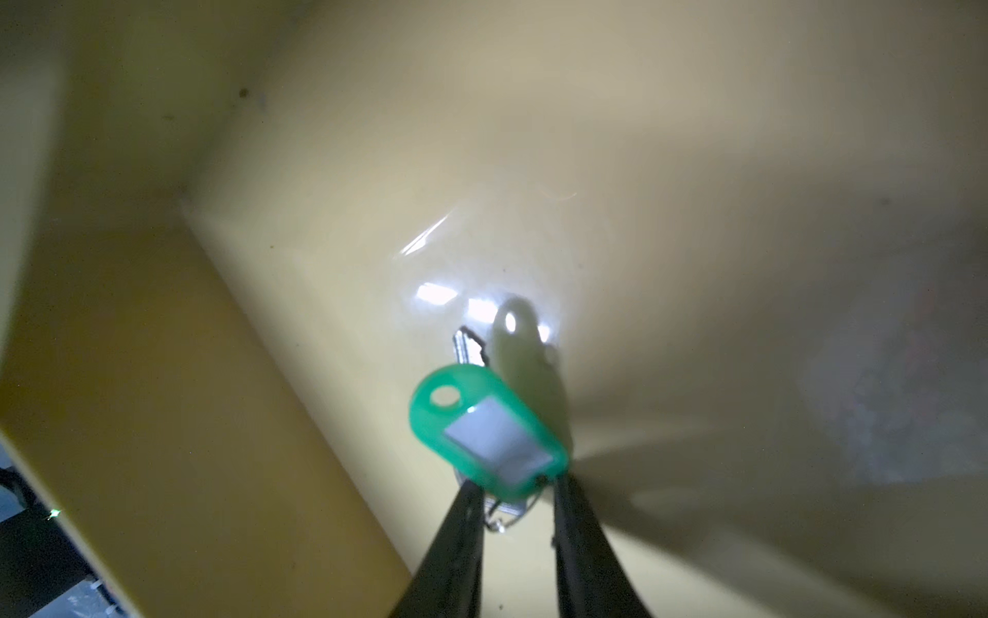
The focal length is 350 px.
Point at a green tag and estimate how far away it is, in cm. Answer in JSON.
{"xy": [471, 419], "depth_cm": 8.1}
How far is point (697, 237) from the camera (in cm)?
6.8
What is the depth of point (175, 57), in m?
0.08
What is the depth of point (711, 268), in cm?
6.9
